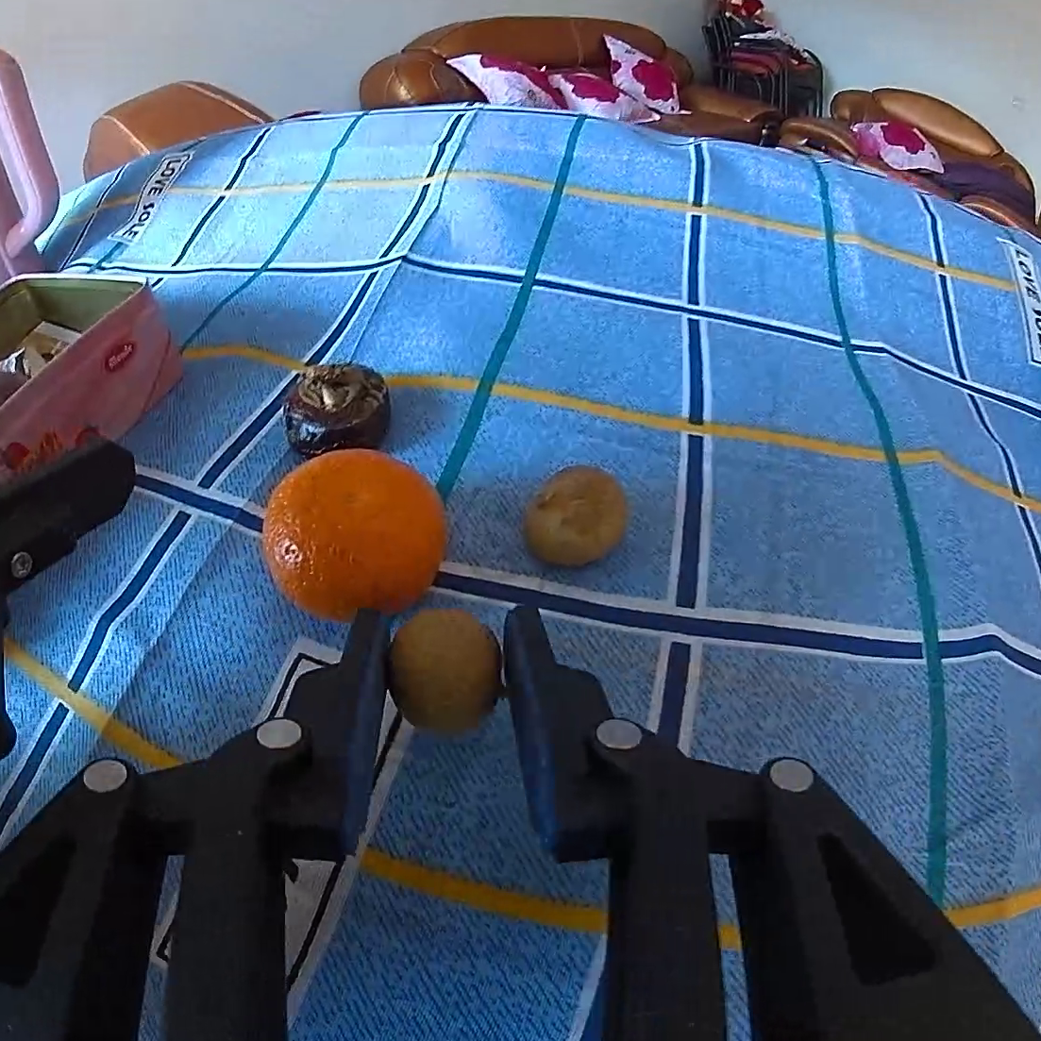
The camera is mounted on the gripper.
the tan fruit seen at <574, 517> - width: 2.8 cm
deeper of the small brown fruit seen at <446, 670> and the dark brown fruit seen at <338, 409>: The dark brown fruit
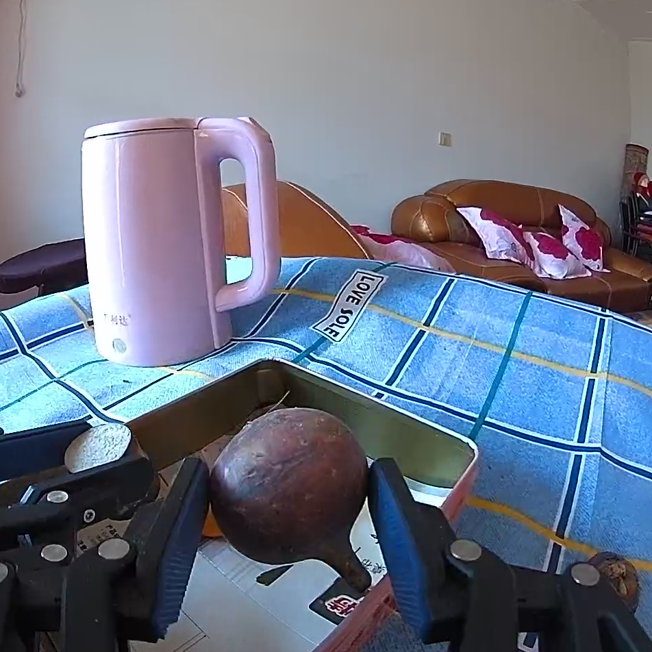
the round dark purple-brown fruit - width: 4.3 cm
deeper of the tray and the round dark purple-brown fruit: The tray
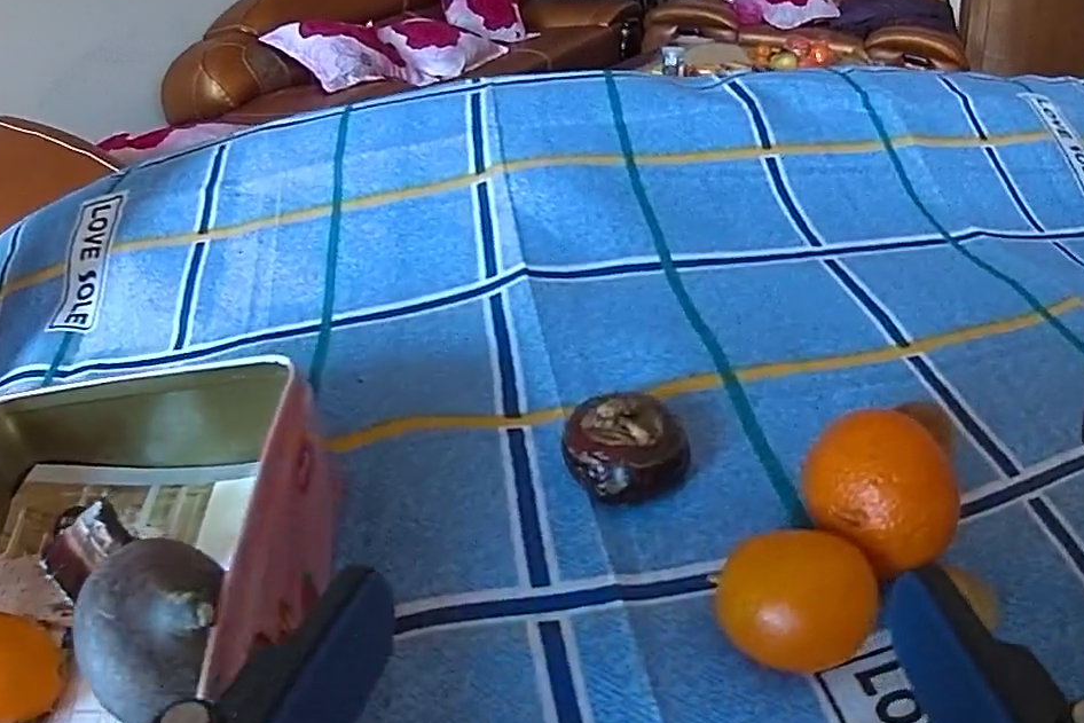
the dark flat fruit seen at <627, 449> - width: 3.6 cm
deeper of the dark flat fruit seen at <627, 449> and the pink tin: The dark flat fruit
